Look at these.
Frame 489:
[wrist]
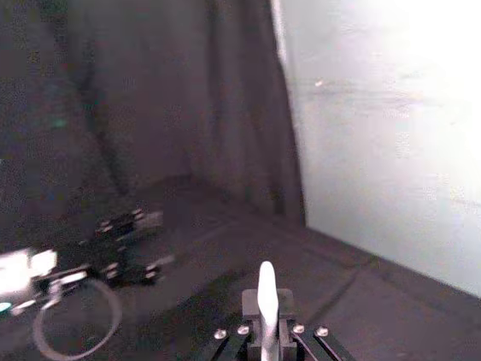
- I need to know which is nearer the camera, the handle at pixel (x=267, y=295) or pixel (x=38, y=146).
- the handle at pixel (x=267, y=295)
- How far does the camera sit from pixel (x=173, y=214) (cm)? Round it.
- 72 cm
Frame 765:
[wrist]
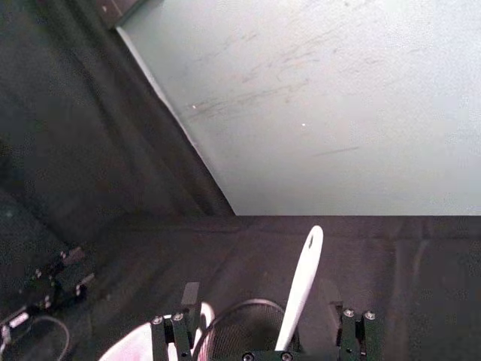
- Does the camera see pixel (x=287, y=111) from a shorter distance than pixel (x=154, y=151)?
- yes
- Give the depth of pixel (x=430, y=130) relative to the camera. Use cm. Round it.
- 60 cm
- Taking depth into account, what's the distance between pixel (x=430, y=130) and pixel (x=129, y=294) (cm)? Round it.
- 68 cm
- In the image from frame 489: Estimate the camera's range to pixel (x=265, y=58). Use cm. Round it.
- 83 cm
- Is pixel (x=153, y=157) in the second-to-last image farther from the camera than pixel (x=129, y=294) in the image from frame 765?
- yes
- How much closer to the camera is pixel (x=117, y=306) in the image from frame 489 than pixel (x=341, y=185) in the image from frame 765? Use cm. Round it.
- 31 cm
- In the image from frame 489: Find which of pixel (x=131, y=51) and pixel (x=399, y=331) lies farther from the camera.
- pixel (x=131, y=51)
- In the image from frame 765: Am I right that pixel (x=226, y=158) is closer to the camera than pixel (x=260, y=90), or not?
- no
